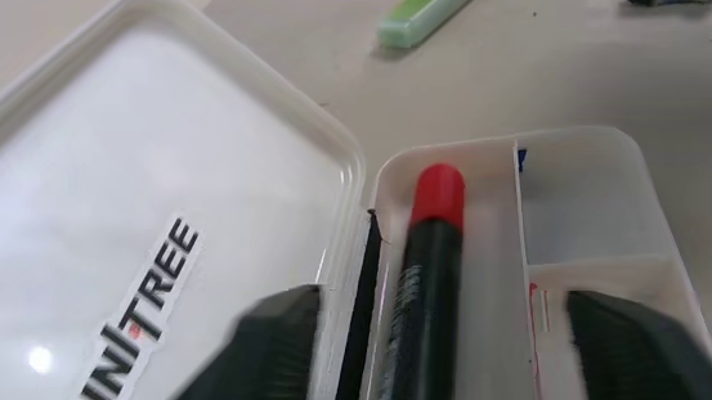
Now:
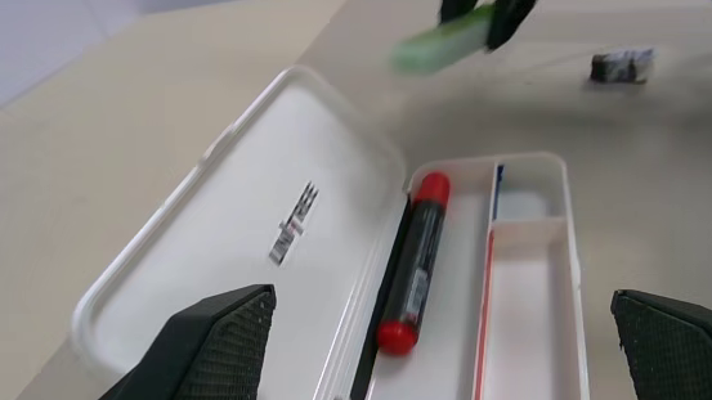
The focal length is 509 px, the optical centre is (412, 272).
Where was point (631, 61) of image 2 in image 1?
out of view
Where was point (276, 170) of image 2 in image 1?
[98, 205]
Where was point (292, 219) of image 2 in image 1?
[137, 307]
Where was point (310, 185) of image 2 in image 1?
[181, 226]
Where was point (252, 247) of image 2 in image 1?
out of view
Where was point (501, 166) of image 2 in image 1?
[523, 150]
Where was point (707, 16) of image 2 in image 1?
out of view
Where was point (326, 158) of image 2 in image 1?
[218, 162]
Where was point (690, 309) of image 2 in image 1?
on the gripper
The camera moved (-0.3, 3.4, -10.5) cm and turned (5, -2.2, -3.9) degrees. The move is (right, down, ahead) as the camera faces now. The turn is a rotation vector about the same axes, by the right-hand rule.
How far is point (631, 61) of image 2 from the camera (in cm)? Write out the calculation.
Same point in image 1: out of view, so can't triangulate
Estimated depth: about 33.9 cm
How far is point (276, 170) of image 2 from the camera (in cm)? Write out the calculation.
Same point in image 1: (98, 205)
Lens distortion: small
Without the rotation = (98, 205) rotated by (-5, 2.2, 3.9) degrees = (131, 231)
Parallax in x = 131 - 276 = -145 px
Pixels from centre = 131 - 412 = -281 px
Depth = (focal length * move right - pixels from centre * move ahead) / parallax = (509 * (-0.3) - (-281) * (-10.5)) / (-145) = (-152.7 - 2950.5) / (-145) = -3103.2 / (-145) = 21.4 cm
